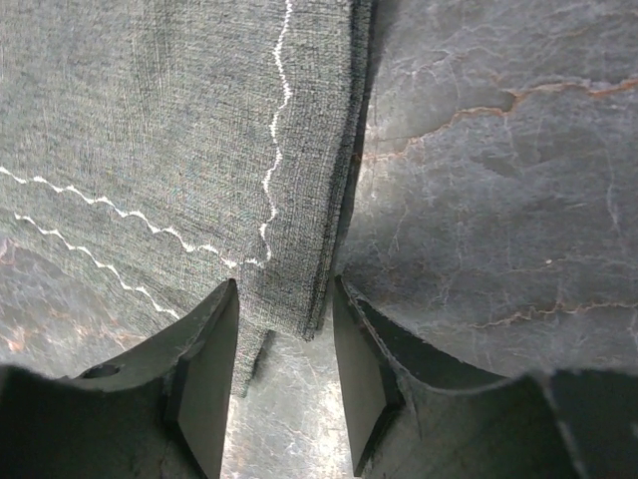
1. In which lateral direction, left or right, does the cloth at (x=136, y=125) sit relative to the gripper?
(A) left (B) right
A
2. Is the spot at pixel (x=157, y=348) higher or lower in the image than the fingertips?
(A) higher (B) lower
B
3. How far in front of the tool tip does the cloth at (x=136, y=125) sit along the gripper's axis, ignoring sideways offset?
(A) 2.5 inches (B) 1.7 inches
A
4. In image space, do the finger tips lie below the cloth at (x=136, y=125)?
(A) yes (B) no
A
